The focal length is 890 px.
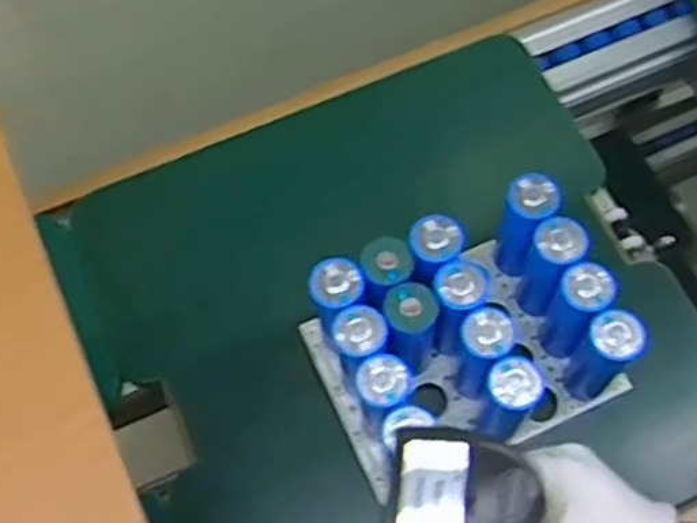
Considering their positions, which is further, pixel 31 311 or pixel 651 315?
pixel 651 315

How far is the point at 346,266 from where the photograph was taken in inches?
26.58

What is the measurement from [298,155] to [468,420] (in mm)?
400

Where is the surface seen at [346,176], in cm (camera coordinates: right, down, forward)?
(-0.2, -9.6, 100.8)

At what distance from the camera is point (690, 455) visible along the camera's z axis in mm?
792

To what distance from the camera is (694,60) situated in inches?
38.74

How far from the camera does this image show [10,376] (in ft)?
1.824

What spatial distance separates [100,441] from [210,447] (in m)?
0.277

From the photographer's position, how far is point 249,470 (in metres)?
0.802

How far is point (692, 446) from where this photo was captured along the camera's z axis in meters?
0.791

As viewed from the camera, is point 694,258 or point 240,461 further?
point 694,258

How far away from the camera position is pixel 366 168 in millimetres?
1000

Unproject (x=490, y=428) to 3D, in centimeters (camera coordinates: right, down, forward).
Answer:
(11.7, 13.7, 72.7)

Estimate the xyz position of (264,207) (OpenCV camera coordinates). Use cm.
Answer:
(-9.5, -6.1, 101.4)

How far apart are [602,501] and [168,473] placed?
0.457 m

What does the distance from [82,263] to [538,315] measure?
430 millimetres

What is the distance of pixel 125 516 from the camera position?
20.95 inches

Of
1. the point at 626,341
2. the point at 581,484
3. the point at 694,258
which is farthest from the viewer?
the point at 694,258

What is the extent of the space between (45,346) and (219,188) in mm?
459

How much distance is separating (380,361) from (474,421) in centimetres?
14.0

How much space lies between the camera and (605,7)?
0.995 m

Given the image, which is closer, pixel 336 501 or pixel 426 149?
pixel 336 501

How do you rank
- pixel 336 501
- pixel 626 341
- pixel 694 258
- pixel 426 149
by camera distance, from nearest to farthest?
pixel 626 341 < pixel 336 501 < pixel 426 149 < pixel 694 258
